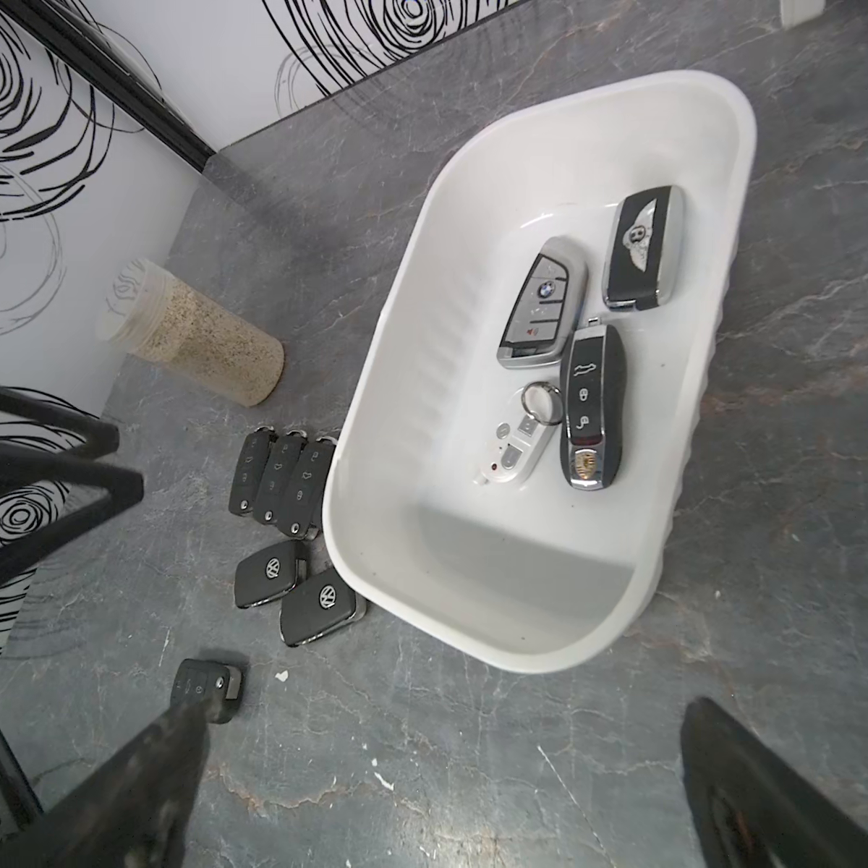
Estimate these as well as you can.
remaining TCP advance to the black flip key at [273, 571]?
[a] 19 cm
[b] 41 cm
a
remaining TCP advance to the long black chrome-tipped car key at [597, 363]?
[a] 16 cm
[b] 28 cm
a
For alignment with the long black chrome-tipped car key at [597, 363], what lateral step should the arm take?
[a] 7 cm to the left
[b] 7 cm to the right
b
Work out how far left or right the black flip key at [273, 571] is from the claw.
[a] 12 cm to the left
[b] 12 cm to the right
a
